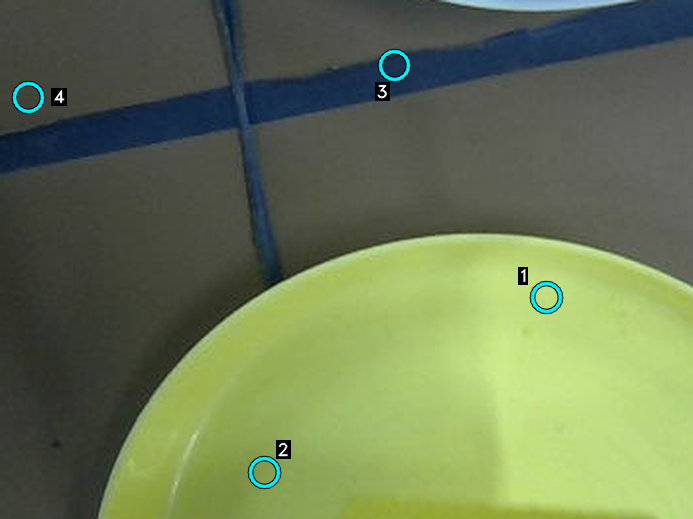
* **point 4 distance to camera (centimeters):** 23.8
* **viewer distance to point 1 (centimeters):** 21.6
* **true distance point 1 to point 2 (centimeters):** 8.5
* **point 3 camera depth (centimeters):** 22.2
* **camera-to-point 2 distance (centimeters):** 23.5
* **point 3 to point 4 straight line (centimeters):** 9.3
